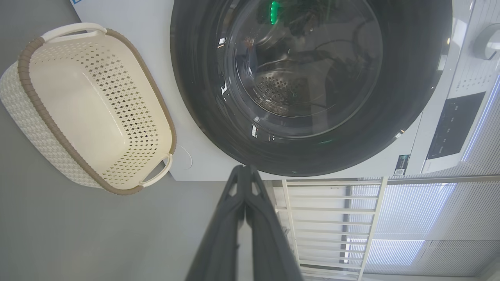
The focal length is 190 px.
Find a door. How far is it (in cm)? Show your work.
Location: (391, 97)
Endpoints: (178, 88), (435, 88)
Size in the image = 435 − 178 = 257 px
Real size ≈ 45.4 cm
Depth = focal length × real size ÷ size in the image = 190 × 45.4 ÷ 257 = 33.6 cm
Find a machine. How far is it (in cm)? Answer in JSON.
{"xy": [195, 156], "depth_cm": 53.2}
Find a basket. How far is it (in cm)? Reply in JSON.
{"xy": [129, 101], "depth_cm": 44.1}
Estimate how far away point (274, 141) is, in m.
0.42
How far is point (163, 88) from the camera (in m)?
0.43
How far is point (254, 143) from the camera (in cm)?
42.6
